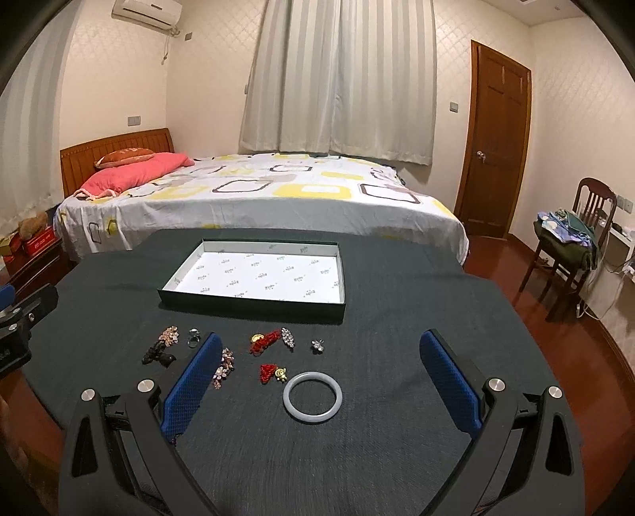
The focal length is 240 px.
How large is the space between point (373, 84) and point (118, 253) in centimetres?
200.8

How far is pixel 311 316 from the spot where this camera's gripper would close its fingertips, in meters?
0.23

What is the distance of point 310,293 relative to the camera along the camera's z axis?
431mm

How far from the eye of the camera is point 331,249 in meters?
0.53

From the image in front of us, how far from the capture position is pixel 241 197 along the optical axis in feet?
2.40

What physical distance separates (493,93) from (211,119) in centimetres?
266.8

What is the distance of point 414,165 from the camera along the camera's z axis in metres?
1.90

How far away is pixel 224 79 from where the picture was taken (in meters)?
1.60

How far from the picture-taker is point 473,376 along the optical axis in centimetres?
6.8

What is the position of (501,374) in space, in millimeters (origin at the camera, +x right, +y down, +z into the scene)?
(275, 164, 268)

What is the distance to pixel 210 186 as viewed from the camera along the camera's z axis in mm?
905

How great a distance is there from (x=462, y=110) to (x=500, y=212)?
1.13m

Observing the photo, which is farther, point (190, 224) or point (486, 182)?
point (486, 182)

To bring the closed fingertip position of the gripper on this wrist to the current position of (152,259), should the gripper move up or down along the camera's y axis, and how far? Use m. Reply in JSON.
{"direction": "up", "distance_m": 0.052}

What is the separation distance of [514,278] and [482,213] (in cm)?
83.4

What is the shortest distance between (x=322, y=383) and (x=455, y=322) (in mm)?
256

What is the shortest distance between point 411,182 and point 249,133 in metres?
1.49

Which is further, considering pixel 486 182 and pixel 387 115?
pixel 486 182

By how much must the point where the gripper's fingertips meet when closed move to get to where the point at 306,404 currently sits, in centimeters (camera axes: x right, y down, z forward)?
(-1.8, 12.4, 12.1)

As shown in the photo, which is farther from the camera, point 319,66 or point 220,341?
point 319,66

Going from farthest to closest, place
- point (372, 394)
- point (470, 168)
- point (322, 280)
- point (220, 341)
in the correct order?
point (470, 168), point (322, 280), point (372, 394), point (220, 341)

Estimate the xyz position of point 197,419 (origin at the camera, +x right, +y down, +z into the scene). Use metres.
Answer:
(-0.143, 0.177, 0.213)

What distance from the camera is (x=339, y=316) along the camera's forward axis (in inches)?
14.18

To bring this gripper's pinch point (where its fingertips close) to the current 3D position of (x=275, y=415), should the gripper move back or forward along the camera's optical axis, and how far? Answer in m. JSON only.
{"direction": "forward", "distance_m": 0.105}

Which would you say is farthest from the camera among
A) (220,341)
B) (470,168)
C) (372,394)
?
(470,168)

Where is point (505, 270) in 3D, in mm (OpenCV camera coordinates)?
(1556, 40, 1612)

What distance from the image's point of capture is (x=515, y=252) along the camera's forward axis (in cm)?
195.2
